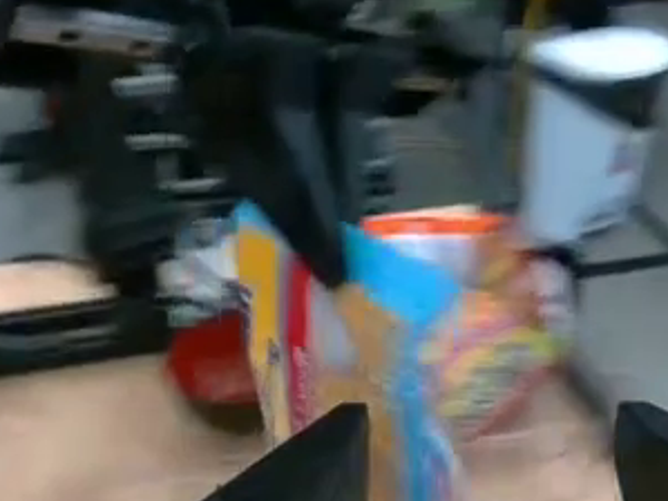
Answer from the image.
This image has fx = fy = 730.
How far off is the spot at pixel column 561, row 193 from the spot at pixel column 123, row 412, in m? Approx. 1.841 metres
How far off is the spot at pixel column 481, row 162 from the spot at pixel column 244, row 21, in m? Approx. 2.512 metres
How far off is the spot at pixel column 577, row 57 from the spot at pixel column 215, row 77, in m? Approx. 1.999 metres
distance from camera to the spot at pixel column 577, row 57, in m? Approx. 2.032 metres
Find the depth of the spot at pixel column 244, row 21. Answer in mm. Approx. 240 millimetres
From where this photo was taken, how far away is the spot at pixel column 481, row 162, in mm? Approx. 2671 millimetres
